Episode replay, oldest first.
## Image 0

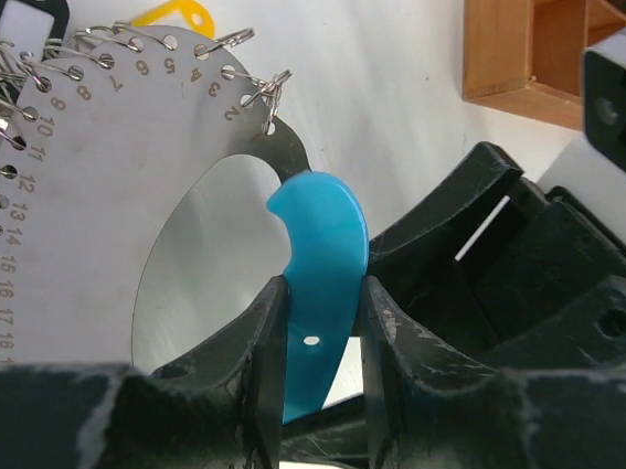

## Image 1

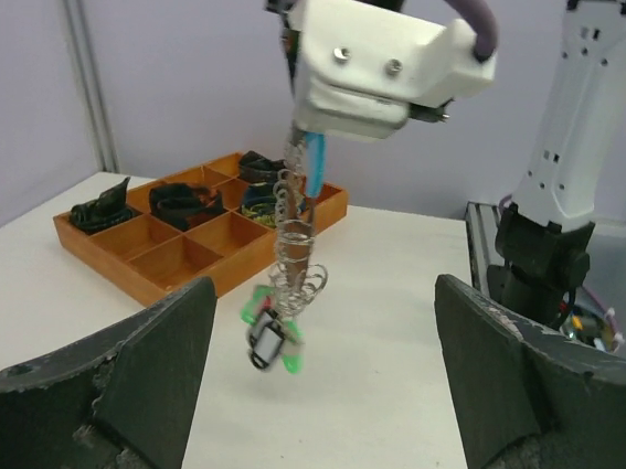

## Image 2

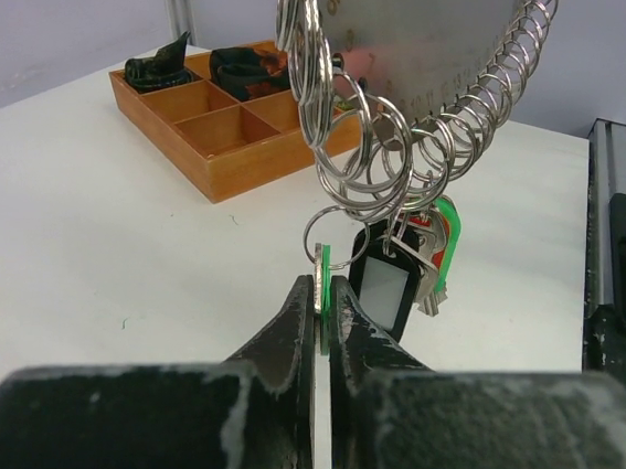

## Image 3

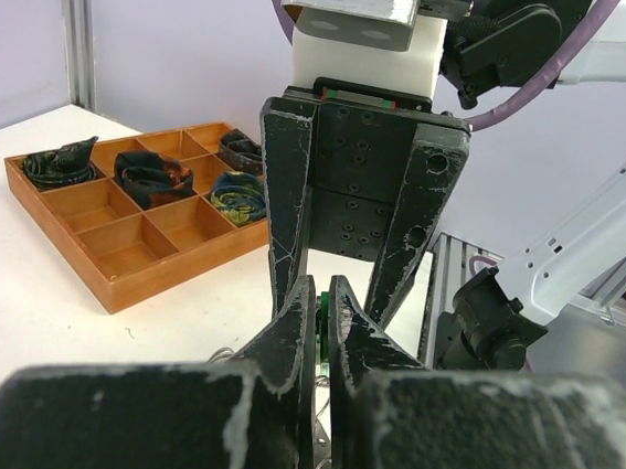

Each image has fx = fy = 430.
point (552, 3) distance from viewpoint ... 21.2 centimeters
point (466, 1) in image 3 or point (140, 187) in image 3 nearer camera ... point (466, 1) in image 3
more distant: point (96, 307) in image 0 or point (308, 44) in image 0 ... point (308, 44) in image 0
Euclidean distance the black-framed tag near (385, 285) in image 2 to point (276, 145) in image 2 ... 31.3 centimeters
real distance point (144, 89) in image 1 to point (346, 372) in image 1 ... 66.3 centimeters
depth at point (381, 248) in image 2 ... 14.0 centimeters
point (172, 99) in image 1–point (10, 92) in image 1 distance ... 25.0 centimeters
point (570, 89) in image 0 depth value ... 32.4 centimeters
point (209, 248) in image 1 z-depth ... 54.3 centimeters
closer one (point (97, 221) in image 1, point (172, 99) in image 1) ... point (97, 221) in image 1
